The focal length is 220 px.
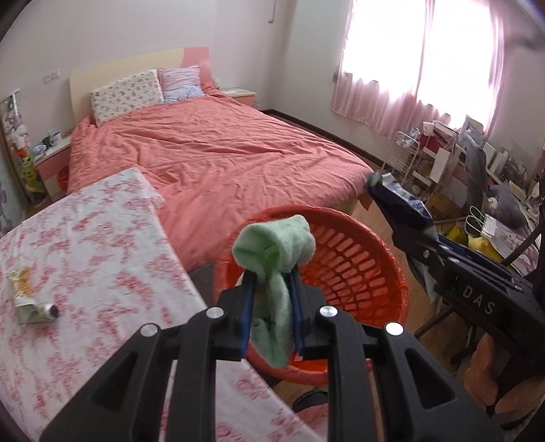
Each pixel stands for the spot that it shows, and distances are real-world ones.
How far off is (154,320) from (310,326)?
20.4 centimetres

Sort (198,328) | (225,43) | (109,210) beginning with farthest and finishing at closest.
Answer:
(225,43) > (109,210) > (198,328)

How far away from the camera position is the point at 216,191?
0.764m

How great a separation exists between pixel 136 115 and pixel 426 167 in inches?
99.30

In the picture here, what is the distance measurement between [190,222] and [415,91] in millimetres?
2186

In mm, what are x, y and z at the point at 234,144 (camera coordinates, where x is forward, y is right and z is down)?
(1068, -195, -398)

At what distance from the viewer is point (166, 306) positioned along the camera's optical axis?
21.2 cm

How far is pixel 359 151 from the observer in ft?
7.644

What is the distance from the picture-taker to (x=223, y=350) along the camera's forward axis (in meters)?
0.062

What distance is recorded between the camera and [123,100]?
1327mm

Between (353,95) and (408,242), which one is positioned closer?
(408,242)

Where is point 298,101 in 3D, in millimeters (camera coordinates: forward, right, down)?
(2606, 346, -1611)

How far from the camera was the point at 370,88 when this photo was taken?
182.5 cm

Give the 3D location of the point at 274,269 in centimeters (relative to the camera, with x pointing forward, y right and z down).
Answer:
(9.9, 0.1, 2.2)

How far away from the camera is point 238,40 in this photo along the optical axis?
75.14 inches

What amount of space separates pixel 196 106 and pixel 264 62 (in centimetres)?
153.2

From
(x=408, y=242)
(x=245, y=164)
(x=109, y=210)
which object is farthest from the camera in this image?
(x=245, y=164)

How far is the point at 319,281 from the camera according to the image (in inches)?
18.31

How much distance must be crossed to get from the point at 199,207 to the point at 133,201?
0.364 meters

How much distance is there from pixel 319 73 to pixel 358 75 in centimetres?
54.1

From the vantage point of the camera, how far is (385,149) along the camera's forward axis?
6.802 ft

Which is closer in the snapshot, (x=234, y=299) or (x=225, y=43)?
(x=234, y=299)

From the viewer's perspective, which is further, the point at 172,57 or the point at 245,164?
the point at 172,57
